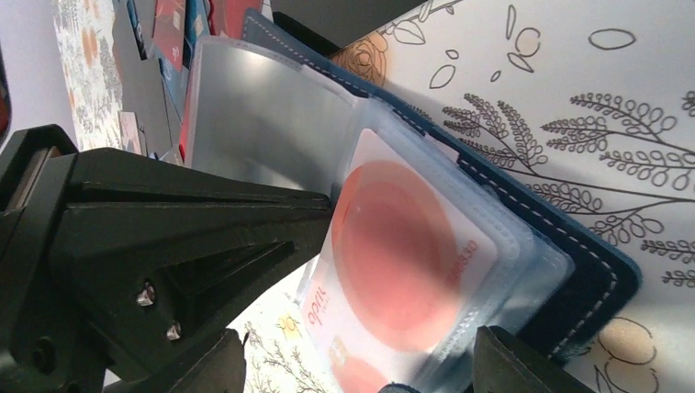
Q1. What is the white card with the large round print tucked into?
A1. The card is inside a clear plastic sleeve.

Q2. Between the surface at <25, 61> and the surface at <436, 80>, what's closest to the camera?
A2. the surface at <436, 80>

Q3. camera to the surface at <16, 271> distance pls
[centimeters] Roughly is fine.
A3. around 9 cm

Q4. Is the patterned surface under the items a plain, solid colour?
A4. No, it is pale with leafy plant drawings on it.

Q5. Quick one: depth of the point at <396, 251>? [centimeters] Roughly is fine.
A5. around 11 cm

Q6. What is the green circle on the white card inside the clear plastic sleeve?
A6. The circle is reddish-pink, not green.

